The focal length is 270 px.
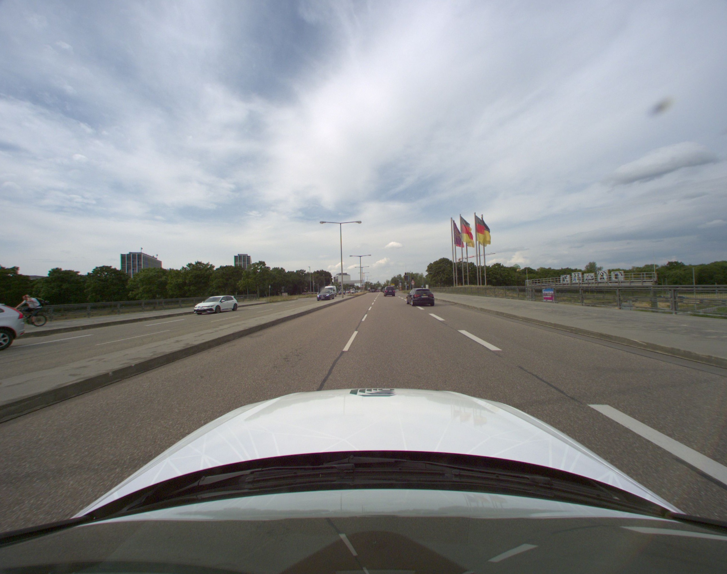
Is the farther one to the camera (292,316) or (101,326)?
(101,326)

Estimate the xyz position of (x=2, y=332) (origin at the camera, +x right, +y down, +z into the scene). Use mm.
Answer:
(-12532, 1585, 9306)

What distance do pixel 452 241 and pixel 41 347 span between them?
242 ft

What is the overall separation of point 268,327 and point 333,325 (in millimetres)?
2467

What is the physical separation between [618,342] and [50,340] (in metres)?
19.9

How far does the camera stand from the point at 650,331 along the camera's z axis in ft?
23.3

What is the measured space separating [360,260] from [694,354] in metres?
67.2

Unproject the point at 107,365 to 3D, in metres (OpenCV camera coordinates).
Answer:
(-4.51, 1.36, 4.70)

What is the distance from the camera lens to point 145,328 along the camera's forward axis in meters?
13.9

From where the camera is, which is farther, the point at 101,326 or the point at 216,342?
the point at 101,326

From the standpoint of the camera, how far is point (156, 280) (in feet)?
255

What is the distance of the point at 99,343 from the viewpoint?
9252 millimetres

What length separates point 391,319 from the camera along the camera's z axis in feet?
42.1

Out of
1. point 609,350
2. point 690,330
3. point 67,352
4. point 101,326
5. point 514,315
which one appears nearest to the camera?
point 609,350

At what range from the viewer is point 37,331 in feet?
33.7

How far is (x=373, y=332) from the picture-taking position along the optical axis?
355 inches

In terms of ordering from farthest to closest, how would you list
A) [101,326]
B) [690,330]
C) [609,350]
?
[101,326], [690,330], [609,350]

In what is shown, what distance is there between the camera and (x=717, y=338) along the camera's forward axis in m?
6.03

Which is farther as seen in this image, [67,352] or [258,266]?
[258,266]

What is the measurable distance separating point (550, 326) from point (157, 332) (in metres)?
15.4

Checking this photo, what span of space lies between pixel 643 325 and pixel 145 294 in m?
98.9

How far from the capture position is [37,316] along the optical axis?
10295 millimetres

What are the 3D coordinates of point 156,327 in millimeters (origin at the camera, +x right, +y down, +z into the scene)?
(-10850, 2131, 13914)
